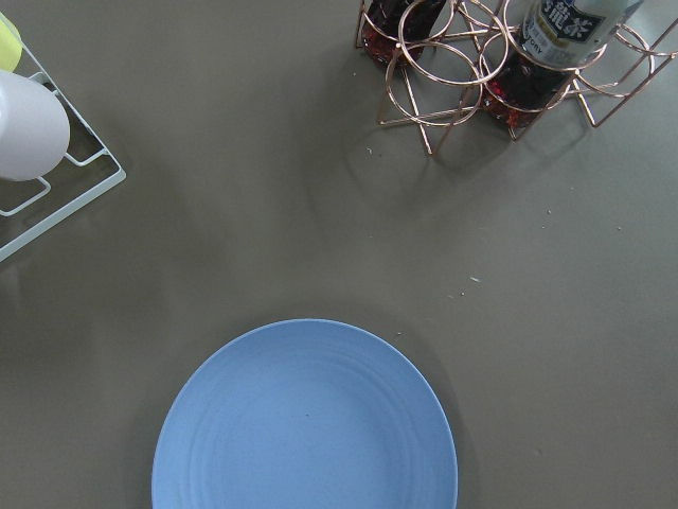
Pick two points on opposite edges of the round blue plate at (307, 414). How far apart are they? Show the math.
True span ≈ 21.2 cm
Edge pixels: (168, 414), (443, 414)
Apparent span = 443 - 168 = 275 px
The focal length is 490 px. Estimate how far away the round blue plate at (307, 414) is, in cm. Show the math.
Distance = focal length × true span / apparent span = 490 × 21.2 / 275 = 37.8 cm
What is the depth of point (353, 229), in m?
0.45
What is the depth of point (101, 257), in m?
0.42
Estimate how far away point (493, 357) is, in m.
0.43
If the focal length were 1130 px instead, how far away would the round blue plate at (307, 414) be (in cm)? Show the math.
Distance = focal length × true span / apparent span = 1130 × 21.2 / 275 = 87.1 cm
